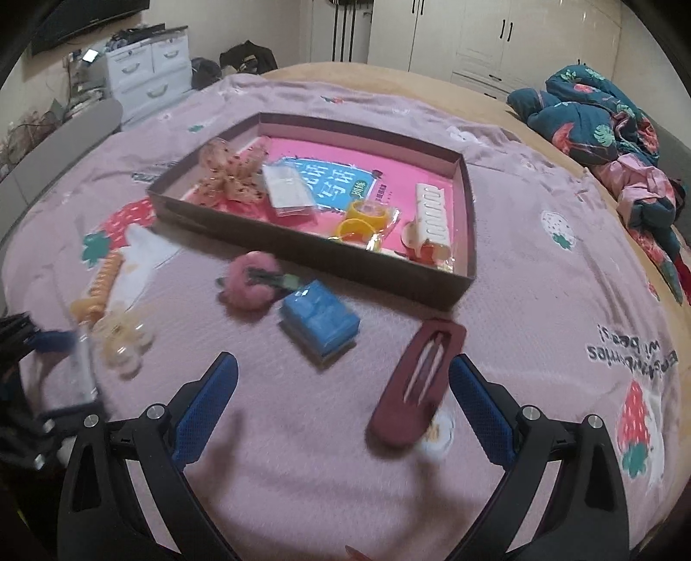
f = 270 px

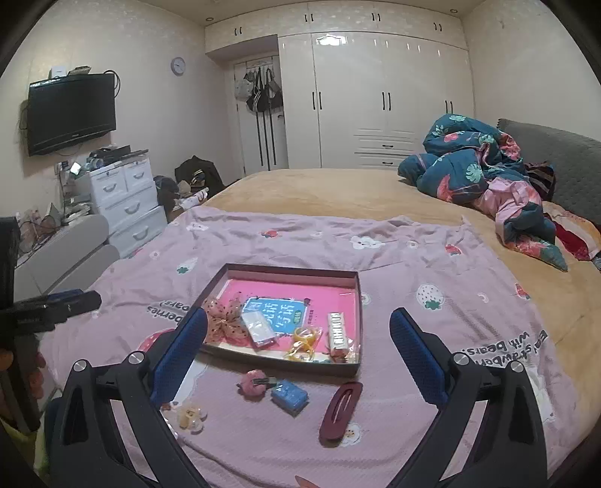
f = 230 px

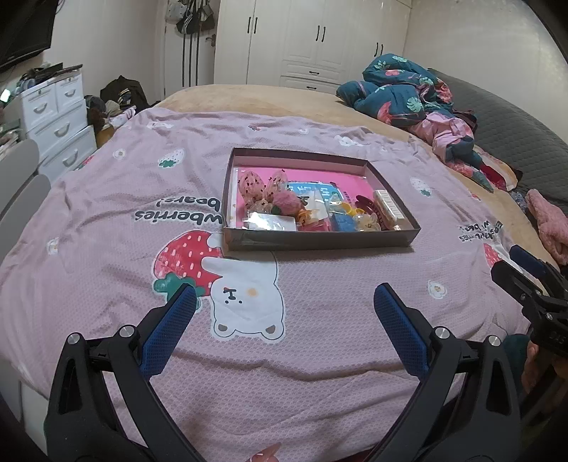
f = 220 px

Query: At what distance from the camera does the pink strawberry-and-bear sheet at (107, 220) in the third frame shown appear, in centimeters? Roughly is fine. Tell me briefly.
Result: Roughly 26 cm.
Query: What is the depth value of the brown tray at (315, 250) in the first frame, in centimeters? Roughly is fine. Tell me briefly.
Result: Roughly 18 cm from the viewpoint.
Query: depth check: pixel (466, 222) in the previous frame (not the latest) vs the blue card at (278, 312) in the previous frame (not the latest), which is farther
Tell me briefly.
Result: Pixel (466, 222) in the previous frame (not the latest).
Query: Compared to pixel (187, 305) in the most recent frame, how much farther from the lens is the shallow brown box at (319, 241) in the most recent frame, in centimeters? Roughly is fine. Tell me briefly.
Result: That's about 18 cm.
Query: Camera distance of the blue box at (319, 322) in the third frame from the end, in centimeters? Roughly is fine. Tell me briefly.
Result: Its depth is about 15 cm.
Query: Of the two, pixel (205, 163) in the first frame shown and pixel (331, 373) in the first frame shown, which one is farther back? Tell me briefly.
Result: It's pixel (205, 163) in the first frame shown.
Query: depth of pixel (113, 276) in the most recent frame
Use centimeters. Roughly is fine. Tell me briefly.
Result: Approximately 20 cm.
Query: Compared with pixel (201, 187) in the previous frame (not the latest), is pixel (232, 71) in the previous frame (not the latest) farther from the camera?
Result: yes
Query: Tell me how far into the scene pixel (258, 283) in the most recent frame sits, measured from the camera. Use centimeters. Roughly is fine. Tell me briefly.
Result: I'd estimate 24 cm.
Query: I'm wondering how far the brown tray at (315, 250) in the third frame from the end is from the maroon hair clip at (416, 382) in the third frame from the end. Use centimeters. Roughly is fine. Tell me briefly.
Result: Roughly 11 cm in a straight line.
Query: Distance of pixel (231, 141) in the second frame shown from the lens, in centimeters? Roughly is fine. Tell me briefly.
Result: Pixel (231, 141) in the second frame shown sits about 316 cm away.
